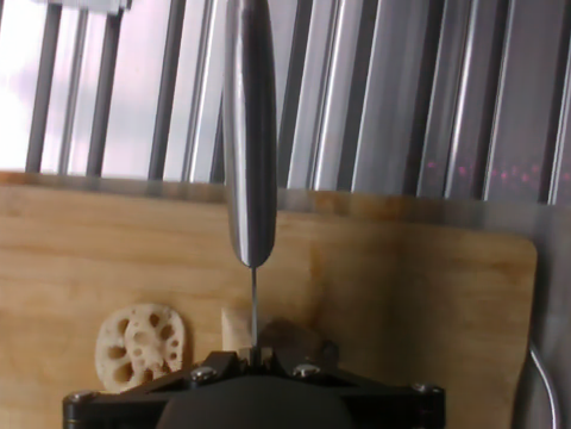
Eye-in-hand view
How much distance separates the camera from the surface at column 548, row 163 in inches? Format: JSON
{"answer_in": 13.1}

depth of the surface at column 212, row 84
[inches] Format: JSON
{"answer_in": 13.4}

Guess how far the surface at column 458, row 210 is from the lens. [inches] Format: JSON
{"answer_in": 13.0}

I'd like the distance from the camera to the surface at column 493, row 404. [inches] Format: JSON
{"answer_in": 12.4}

what depth is the surface at column 126, row 235 at
[inches] Format: JSON
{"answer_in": 12.7}

What depth does the camera see the surface at column 159, row 263 at in inches? Format: JSON
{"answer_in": 12.7}

What's the spatial distance between the surface at column 126, row 235 and the surface at column 458, row 210 in inches? Format: JSON
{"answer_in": 8.0}

What's the distance between the surface at column 159, row 263 and the surface at column 493, row 404 in inches? Format: JSON
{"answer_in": 8.3}

